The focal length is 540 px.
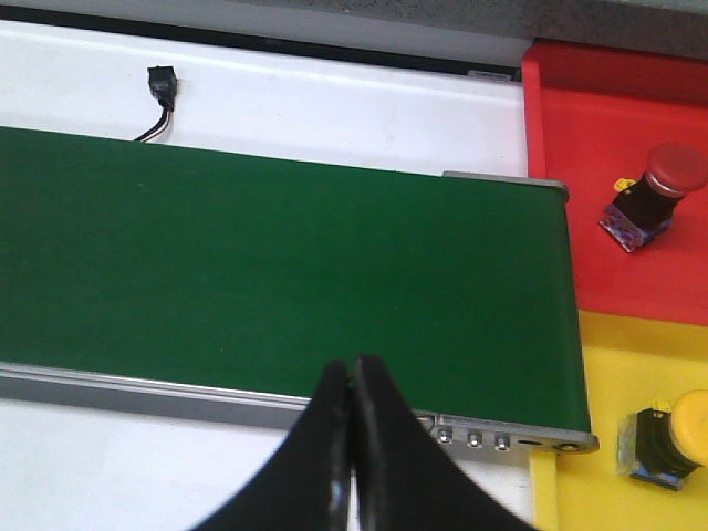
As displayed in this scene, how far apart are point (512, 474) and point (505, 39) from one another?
339mm

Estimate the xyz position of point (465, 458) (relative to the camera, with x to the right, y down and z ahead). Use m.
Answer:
(0.068, 0.122, 0.324)

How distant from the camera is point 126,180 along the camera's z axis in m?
0.33

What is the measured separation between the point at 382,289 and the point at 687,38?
321 millimetres

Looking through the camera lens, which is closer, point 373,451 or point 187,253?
point 373,451

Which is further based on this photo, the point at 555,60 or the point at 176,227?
the point at 555,60

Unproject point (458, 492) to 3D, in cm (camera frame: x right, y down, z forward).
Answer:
(1.3, 2.9, 6.7)

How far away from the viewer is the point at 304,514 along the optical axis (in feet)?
0.21

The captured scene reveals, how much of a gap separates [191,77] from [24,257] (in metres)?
0.23

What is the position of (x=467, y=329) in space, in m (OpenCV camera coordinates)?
(0.062, 0.041, 0.291)

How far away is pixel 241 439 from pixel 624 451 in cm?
22.3

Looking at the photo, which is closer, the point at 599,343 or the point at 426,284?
the point at 426,284

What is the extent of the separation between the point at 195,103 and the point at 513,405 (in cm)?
34.7

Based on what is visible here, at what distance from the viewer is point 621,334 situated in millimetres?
351

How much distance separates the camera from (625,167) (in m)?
0.44

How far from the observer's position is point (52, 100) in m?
0.46

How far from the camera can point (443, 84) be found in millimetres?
484

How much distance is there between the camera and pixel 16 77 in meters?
0.47

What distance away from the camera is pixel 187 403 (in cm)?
28.9

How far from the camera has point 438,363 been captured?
0.28 m

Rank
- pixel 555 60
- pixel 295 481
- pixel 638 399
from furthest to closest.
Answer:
pixel 555 60
pixel 638 399
pixel 295 481

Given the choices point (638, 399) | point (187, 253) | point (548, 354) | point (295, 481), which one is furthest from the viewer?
point (638, 399)

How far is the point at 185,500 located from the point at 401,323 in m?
0.16
